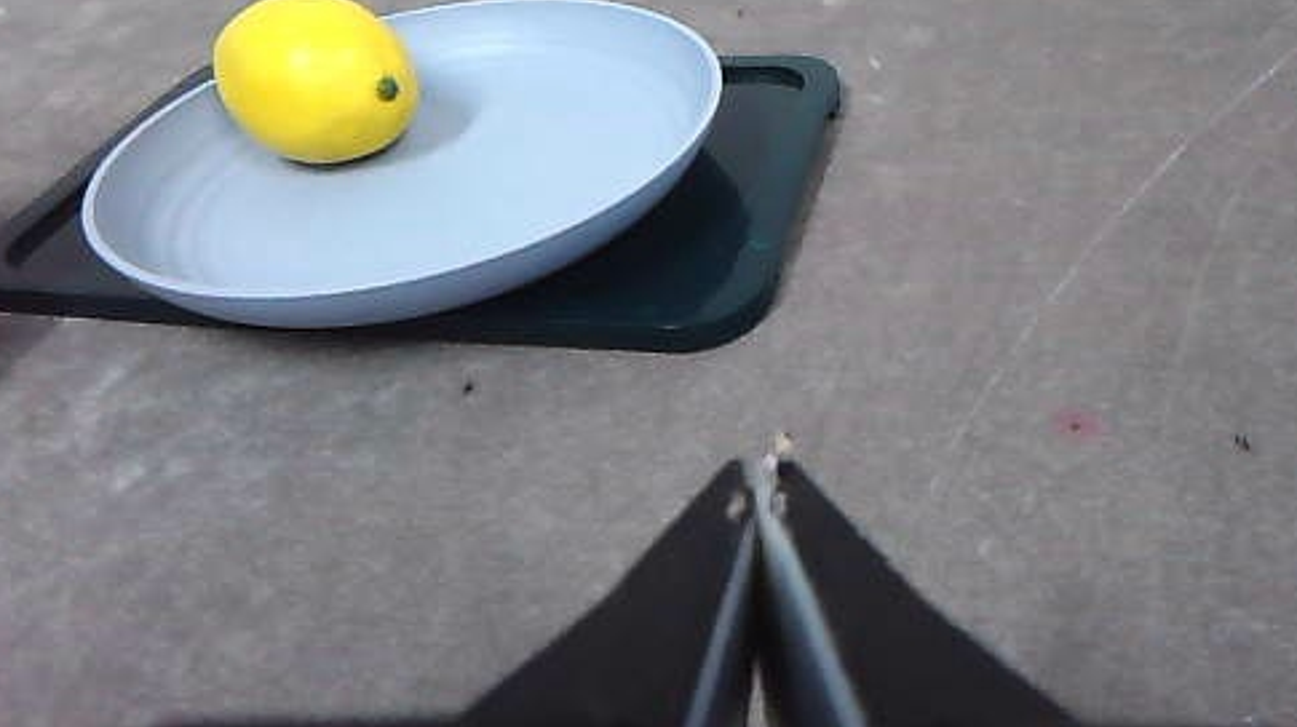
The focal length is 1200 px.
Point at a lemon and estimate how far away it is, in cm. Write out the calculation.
Pixel: (314, 73)
Edges: (215, 77), (415, 77)
Span in pixels = 415 - 215 = 200 px
Actual span ≈ 6.4 cm
Depth = focal length × actual span / span in pixels = 1200 × 6.4 / 200 = 38.4 cm
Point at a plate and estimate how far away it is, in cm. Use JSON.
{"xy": [568, 108], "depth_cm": 42.6}
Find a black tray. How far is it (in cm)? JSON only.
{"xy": [688, 276], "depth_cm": 34.5}
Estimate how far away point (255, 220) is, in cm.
39.0
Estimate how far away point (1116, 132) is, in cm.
39.3
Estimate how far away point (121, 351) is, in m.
0.358
